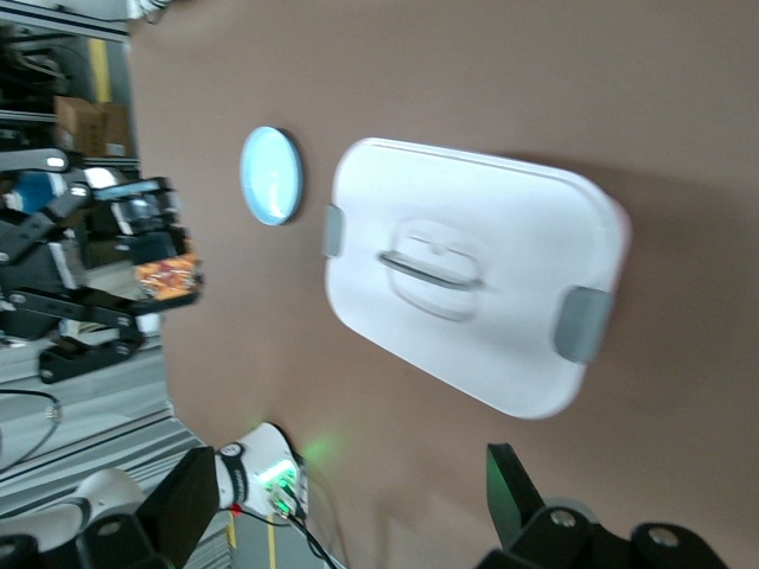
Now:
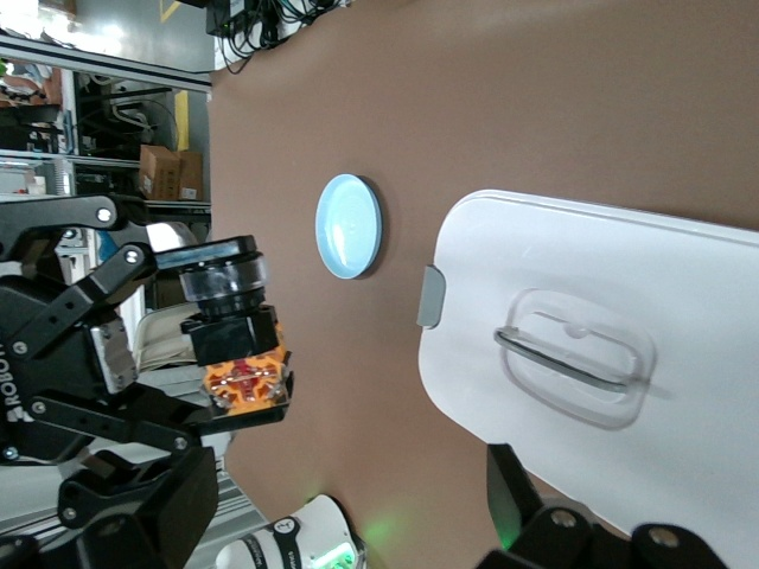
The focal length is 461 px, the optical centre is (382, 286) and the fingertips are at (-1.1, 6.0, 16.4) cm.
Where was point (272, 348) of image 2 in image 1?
[185, 253]
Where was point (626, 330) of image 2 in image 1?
[470, 245]
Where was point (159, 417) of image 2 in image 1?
[107, 305]
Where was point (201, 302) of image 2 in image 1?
[131, 222]
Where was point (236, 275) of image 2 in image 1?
[156, 203]
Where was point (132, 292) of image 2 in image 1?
[80, 218]
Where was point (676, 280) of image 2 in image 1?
[498, 204]
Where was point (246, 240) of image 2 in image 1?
[164, 180]
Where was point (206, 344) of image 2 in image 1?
[136, 250]
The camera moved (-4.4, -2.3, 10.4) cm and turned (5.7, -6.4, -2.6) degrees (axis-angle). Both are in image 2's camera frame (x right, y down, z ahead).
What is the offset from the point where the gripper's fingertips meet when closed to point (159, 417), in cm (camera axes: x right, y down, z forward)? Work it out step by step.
In image 1: (107, 305)
Lens distortion: small
Corrected for the turn = (107, 305) rotated by (-5.7, 6.4, 2.6) degrees = (169, 338)
Shift in y = 338 - 417 = -79 px
Pixels from centre = 338 - 286 = 52 px
Depth = (focal length * move down - pixels from centre * move ahead) / shift = (461 * (-2.3) - 52 * 10.4) / (-79) = (-1060.3 - 540.8) / (-79) = -1601.1 / (-79) = 20.3 cm
Right of the camera ≈ -9.9 cm
Down from the camera ≈ 5.9 cm
From the fingertips = (right, down, depth) - fingertips = (-9.9, 5.9, 20.3) - (-1.1, 6.0, 16.4) = (-8.8, -0.1, 3.9) cm
Between the fingers? no
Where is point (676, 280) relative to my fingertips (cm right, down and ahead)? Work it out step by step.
In image 1: (498, 204)
Lens distortion: small
Corrected for the turn = (498, 204) rotated by (-5.7, 6.4, 2.6) degrees = (555, 255)
Shift in x = 555 - 676 = -121 px
Pixels from centre = 555 - 382 = 173 px
Depth = (focal length * move right - pixels from centre * move ahead) / shift = (461 * (-4.4) - 173 * 10.4) / (-121) = (-2028.4 - 1799.2) / (-121) = -3827.6 / (-121) = 31.6 cm
Right of the camera ≈ 20.4 cm
Down from the camera ≈ -0.4 cm
From the fingertips = (right, down, depth) - fingertips = (20.4, -0.4, 31.6) - (-1.1, 6.0, 16.4) = (21.5, -6.4, 15.2) cm
Between the fingers? no
